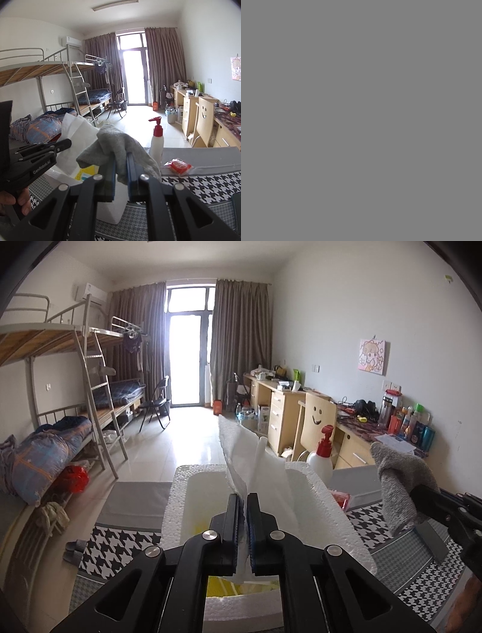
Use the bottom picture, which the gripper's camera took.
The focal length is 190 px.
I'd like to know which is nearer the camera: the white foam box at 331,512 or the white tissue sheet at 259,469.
white tissue sheet
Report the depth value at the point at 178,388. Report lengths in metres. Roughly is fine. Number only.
3.46
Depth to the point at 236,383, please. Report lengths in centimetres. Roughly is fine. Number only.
306
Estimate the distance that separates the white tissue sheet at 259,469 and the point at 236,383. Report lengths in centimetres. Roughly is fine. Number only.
315
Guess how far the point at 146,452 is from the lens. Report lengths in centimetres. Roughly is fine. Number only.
202
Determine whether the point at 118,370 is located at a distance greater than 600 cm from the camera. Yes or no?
No.
